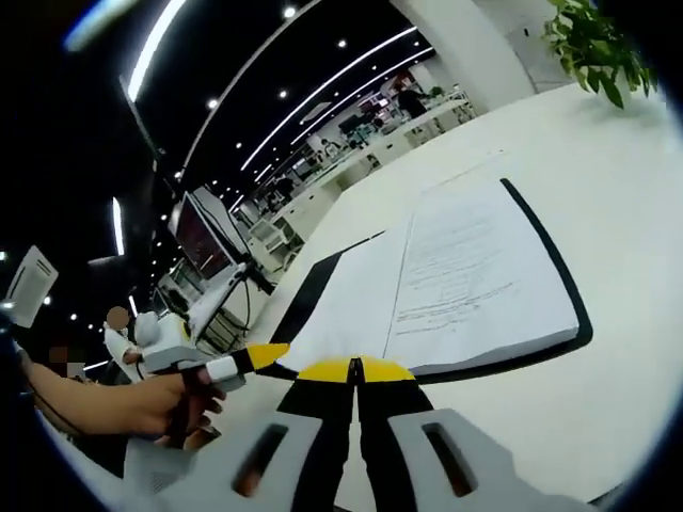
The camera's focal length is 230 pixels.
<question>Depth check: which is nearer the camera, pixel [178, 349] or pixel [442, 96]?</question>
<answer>pixel [178, 349]</answer>
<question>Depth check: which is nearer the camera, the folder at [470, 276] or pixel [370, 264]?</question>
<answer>the folder at [470, 276]</answer>
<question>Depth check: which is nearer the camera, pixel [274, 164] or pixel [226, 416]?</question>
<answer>pixel [226, 416]</answer>
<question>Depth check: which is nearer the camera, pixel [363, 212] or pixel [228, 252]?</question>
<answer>pixel [228, 252]</answer>
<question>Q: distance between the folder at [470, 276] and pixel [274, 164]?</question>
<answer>around 6.261 meters</answer>
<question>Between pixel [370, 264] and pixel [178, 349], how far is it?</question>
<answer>around 0.319 meters</answer>
